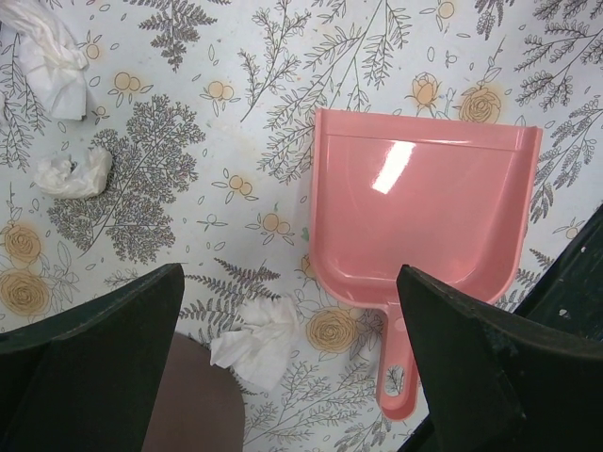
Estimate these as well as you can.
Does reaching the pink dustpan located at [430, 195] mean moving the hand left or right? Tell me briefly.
Right, that's it.

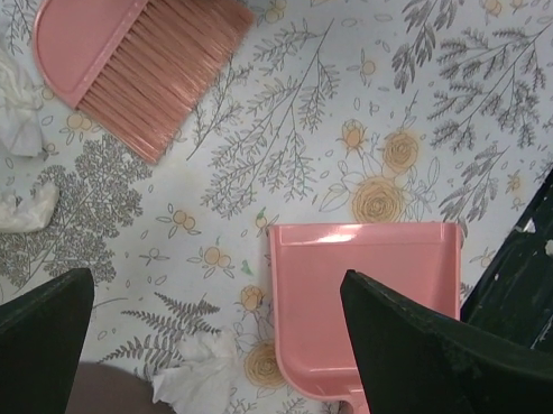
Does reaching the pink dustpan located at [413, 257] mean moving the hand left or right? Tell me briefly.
Right, that's it.

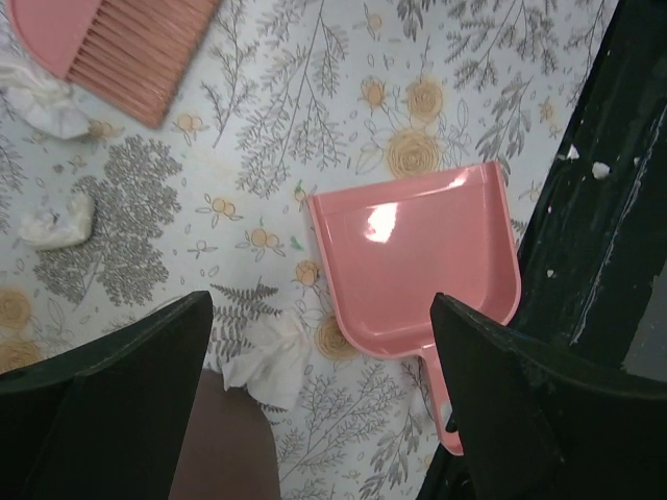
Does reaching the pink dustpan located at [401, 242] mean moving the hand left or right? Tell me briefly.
Right, that's it.

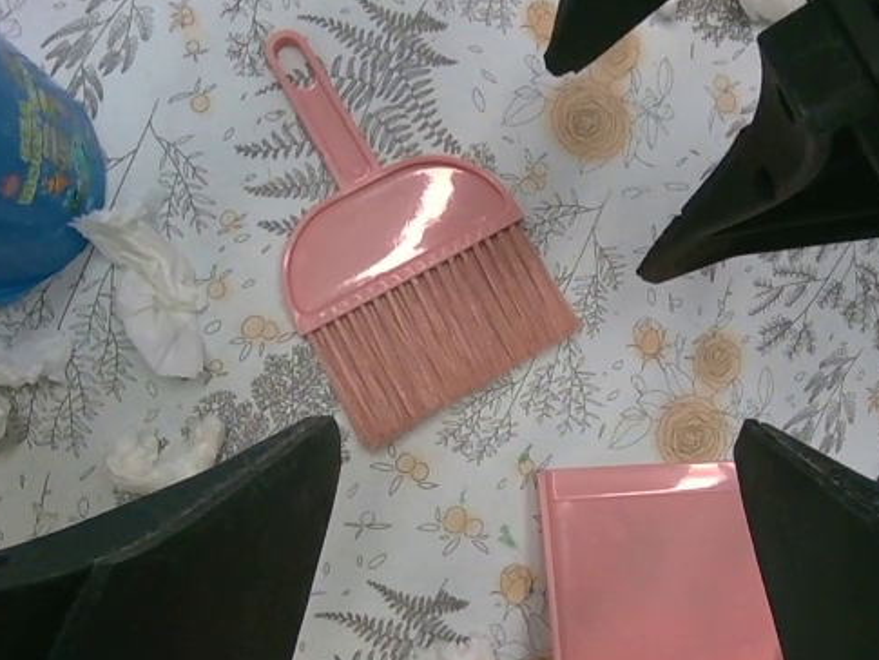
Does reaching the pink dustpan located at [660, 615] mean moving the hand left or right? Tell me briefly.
Right, that's it.

